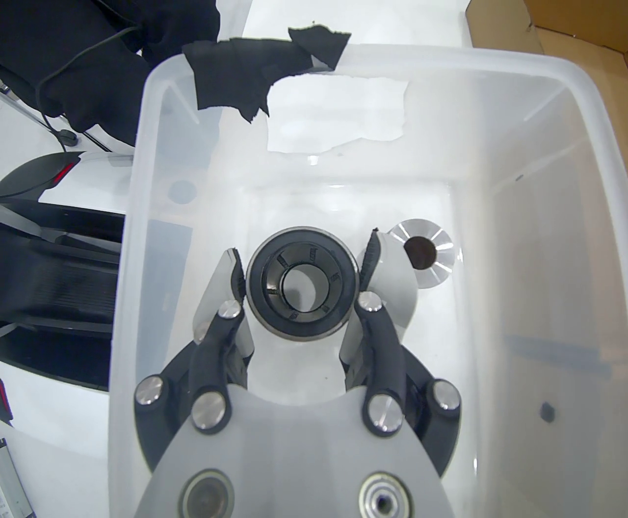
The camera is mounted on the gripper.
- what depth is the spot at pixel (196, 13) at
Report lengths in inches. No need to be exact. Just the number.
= 15
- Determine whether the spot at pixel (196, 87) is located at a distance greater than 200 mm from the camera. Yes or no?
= No.
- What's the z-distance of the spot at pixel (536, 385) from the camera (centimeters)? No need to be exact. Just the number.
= 11
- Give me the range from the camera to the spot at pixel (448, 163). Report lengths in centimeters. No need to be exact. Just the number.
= 16
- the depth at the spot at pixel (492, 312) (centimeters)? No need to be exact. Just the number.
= 15
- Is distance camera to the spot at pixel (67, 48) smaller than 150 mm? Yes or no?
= No.
